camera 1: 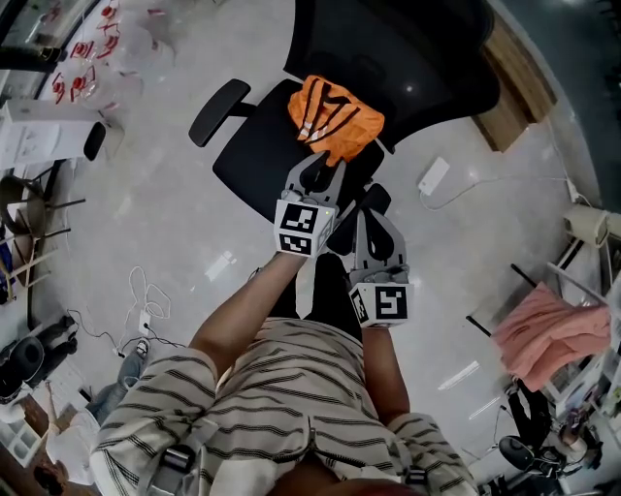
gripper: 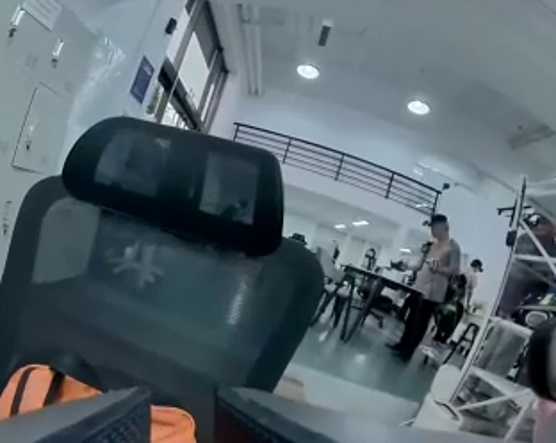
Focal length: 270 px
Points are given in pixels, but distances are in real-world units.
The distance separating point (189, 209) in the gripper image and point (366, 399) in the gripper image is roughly 7 ft.
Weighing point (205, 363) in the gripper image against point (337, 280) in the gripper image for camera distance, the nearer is point (205, 363) in the gripper image.
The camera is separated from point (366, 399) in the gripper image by 6 ft.
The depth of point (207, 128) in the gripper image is 19 ft.
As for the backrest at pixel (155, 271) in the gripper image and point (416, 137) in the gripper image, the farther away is point (416, 137) in the gripper image.
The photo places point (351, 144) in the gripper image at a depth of 20 ft.
